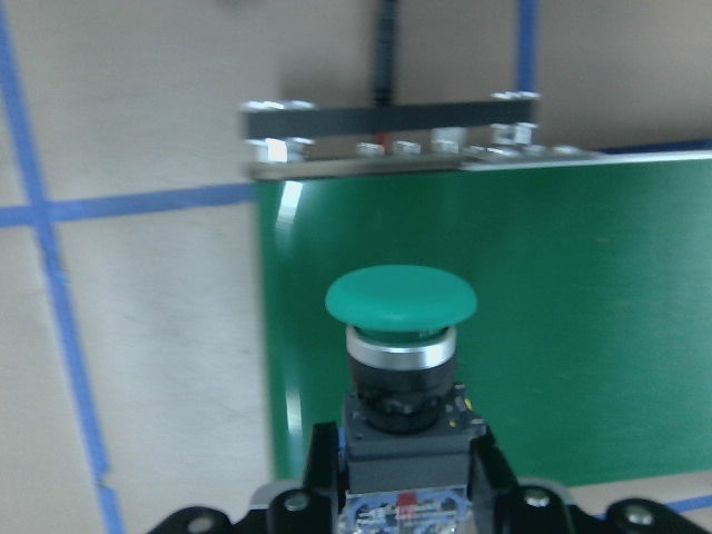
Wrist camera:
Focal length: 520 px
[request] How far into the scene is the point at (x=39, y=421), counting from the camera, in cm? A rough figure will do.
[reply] 28 centimeters
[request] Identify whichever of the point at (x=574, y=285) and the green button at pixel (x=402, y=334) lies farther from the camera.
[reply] the point at (x=574, y=285)
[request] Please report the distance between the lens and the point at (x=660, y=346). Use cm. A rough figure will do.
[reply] 22 centimeters
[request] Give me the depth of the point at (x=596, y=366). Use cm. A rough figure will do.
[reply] 22 centimeters
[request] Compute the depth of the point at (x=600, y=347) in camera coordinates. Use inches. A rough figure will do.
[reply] 9 inches
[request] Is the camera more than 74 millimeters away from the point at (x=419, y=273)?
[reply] yes
